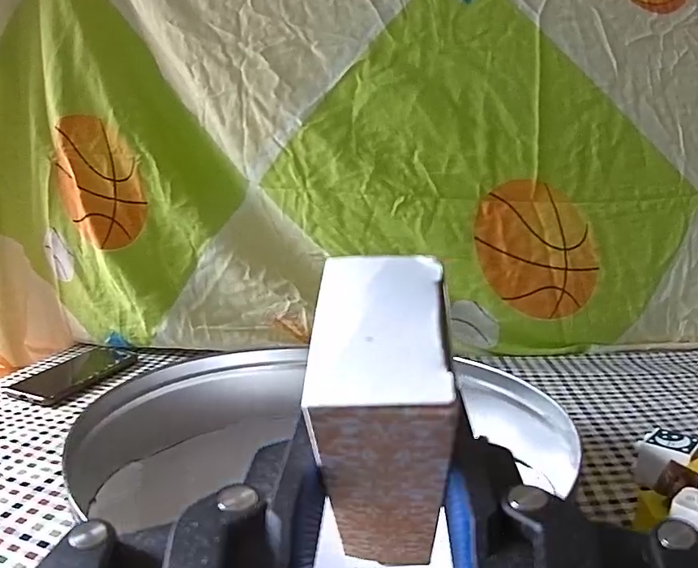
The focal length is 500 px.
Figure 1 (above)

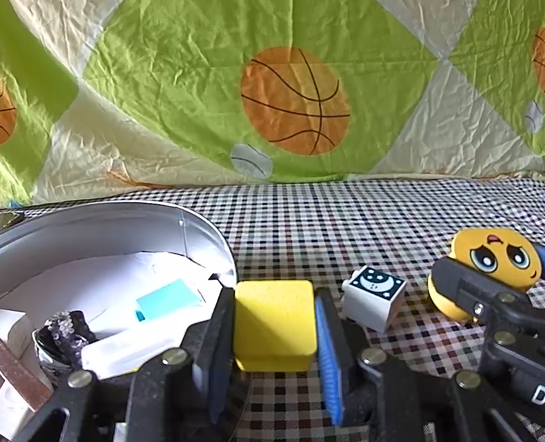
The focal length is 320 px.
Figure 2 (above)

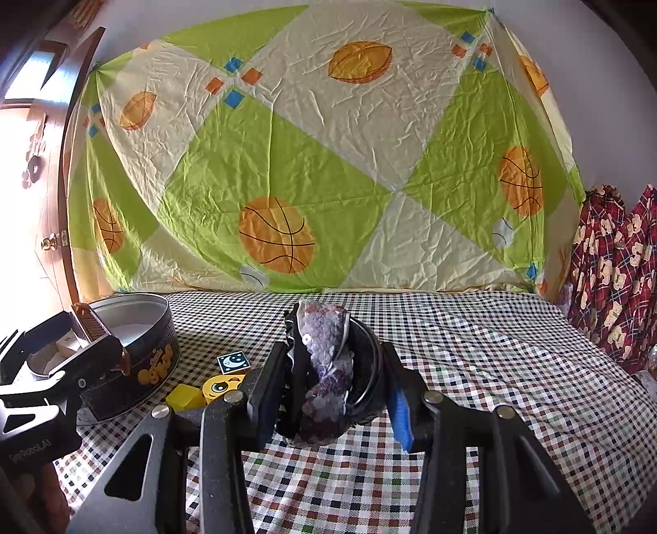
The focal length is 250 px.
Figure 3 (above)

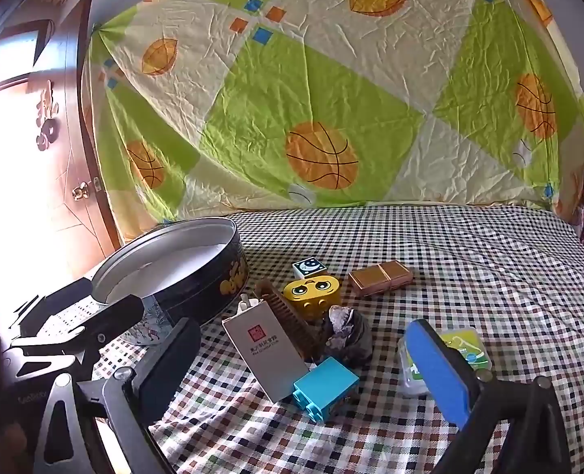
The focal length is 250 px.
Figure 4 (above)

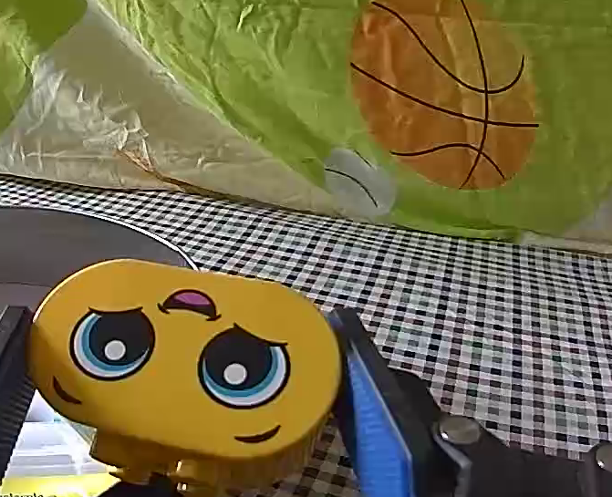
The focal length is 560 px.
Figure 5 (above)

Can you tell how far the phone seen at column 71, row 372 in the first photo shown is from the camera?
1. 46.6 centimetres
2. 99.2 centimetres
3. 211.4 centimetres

1

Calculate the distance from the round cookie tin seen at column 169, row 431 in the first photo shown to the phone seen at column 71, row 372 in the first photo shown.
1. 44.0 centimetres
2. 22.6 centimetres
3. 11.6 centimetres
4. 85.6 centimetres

2

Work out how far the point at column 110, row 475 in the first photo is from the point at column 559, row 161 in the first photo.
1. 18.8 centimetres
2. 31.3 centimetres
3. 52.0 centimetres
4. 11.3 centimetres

3

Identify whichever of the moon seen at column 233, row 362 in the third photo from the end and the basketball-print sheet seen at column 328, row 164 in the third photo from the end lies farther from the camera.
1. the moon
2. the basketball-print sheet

2

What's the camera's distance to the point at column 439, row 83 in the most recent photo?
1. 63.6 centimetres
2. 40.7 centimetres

2

